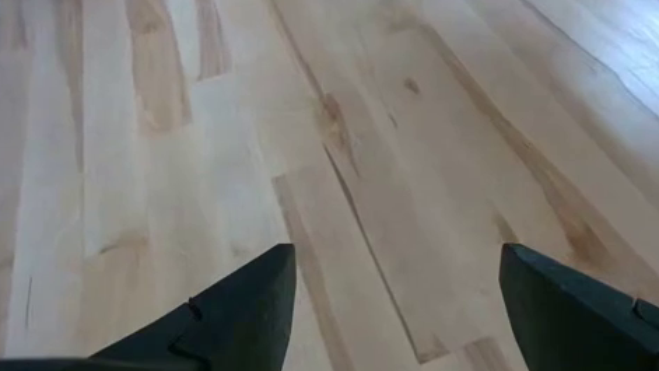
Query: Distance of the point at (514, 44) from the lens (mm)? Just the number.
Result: 371
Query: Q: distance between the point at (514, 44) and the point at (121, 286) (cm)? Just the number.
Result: 34.8
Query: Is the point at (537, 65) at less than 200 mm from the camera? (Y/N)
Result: N
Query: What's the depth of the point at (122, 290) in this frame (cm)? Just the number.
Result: 29.0
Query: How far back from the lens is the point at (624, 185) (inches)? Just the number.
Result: 11.0
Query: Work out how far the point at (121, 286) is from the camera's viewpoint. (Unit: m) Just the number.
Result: 0.292
